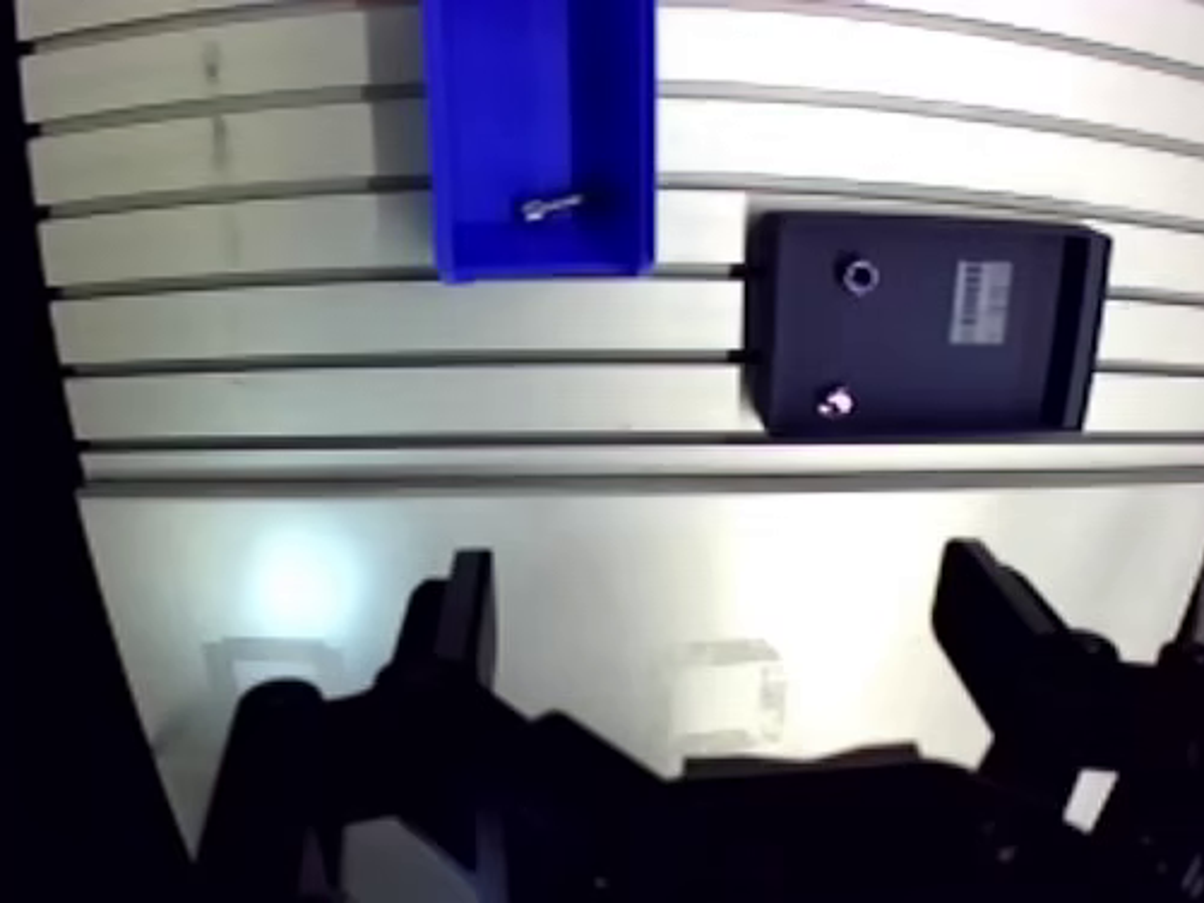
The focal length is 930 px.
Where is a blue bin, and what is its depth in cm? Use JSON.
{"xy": [527, 123], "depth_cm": 45.6}
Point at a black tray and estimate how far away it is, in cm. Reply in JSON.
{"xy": [1032, 361], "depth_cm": 51.1}
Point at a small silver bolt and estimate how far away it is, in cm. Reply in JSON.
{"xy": [553, 207], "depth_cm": 46.7}
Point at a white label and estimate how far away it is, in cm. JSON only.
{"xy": [981, 301], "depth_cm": 49.5}
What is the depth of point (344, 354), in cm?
51.6
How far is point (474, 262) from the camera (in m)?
0.45
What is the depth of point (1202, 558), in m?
0.57
